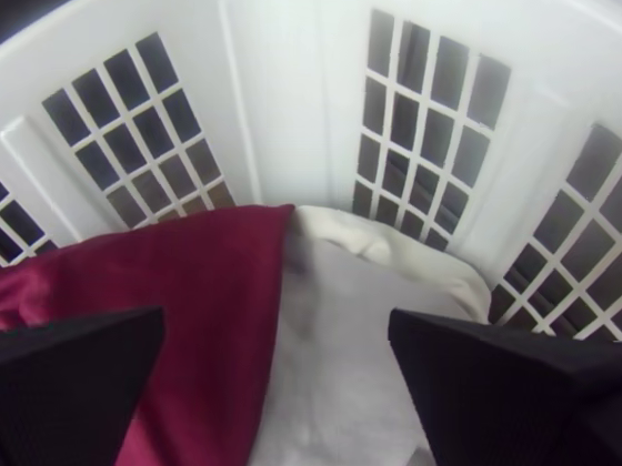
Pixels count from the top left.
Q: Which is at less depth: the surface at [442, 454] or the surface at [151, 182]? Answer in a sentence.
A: The surface at [442, 454] is closer to the camera.
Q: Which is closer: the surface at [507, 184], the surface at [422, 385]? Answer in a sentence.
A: The surface at [422, 385] sits closer.
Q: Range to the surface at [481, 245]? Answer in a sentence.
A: The camera is 210 millimetres from the surface at [481, 245].
